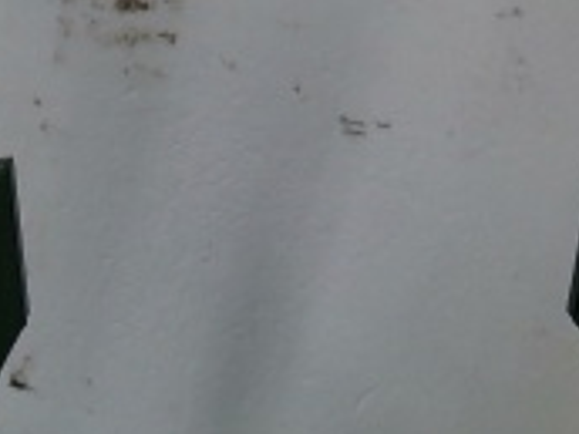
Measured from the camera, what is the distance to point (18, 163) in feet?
0.78

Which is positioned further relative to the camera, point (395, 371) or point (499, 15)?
point (395, 371)

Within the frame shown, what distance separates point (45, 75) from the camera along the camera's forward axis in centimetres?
23.2

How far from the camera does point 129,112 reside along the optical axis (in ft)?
0.77

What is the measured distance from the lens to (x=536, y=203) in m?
0.24

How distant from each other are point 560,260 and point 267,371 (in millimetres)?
102

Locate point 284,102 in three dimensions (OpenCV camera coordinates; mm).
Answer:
(-2, -37, 233)

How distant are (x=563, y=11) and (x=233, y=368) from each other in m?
0.15

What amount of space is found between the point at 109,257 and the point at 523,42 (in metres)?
0.15

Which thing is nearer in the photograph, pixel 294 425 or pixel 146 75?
pixel 146 75

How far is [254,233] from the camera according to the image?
0.789 feet

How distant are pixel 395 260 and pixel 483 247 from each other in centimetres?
2.8

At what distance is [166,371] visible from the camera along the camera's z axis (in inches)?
9.82

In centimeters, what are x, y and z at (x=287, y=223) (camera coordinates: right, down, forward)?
(-0.1, 0.2, 24.0)

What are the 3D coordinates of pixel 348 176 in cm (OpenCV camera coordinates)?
(1.8, -1.3, 23.7)

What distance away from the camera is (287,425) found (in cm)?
25.2

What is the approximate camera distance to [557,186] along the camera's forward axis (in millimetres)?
237

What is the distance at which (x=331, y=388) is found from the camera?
0.819 ft

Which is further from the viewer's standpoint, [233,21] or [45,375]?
[45,375]

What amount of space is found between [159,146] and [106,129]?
0.061ft
